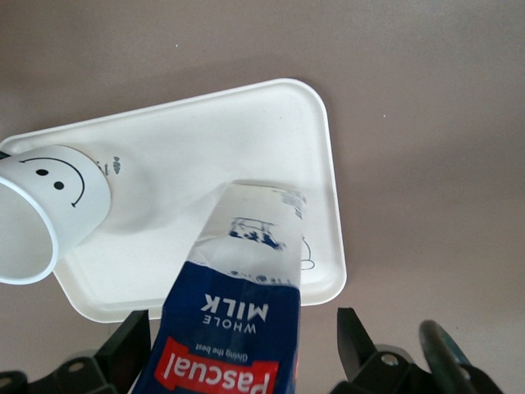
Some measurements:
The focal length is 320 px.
Query: Which one, up or down in the camera frame, makes the tool point straight at the tray seen at x=168, y=156?
Result: Up
Query: I want to touch the cup seen at x=55, y=199. How should I move, in my own frame in mm?
Result: Left 144 millimeters; up 51 millimeters; forward 78 millimeters
Query: Give the fingertip-relative position of the red label seen at x=198, y=373, gripper frame. Report lengths in mm.
Result: Left 16 millimeters; down 5 millimeters; back 39 millimeters
